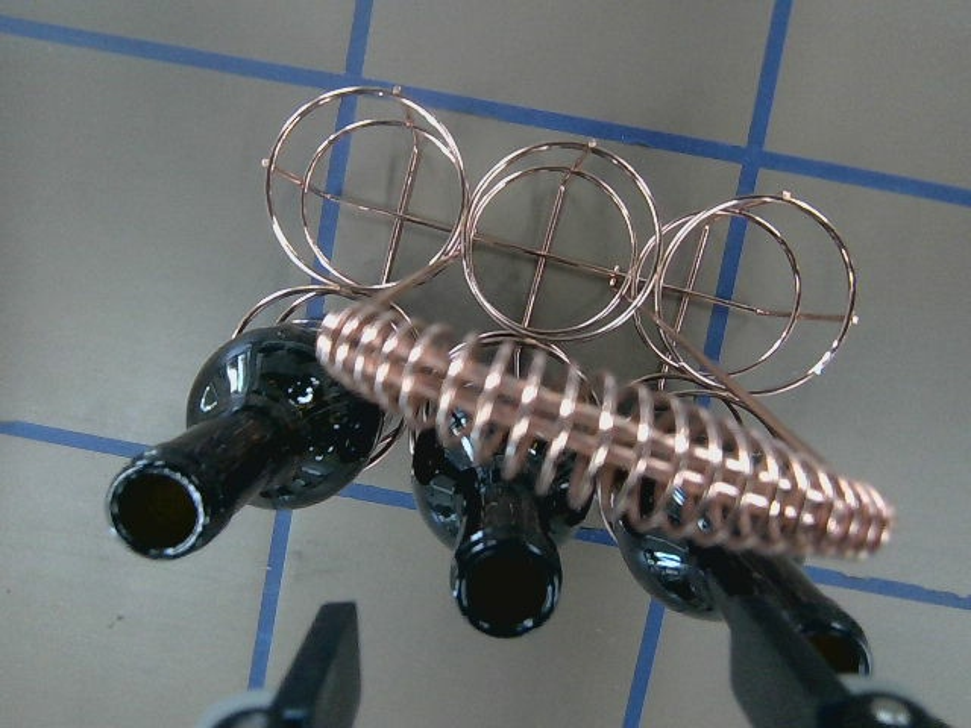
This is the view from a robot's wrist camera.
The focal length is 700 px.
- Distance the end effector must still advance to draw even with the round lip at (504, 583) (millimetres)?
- 12 mm
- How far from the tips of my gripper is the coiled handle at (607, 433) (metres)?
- 0.079 m
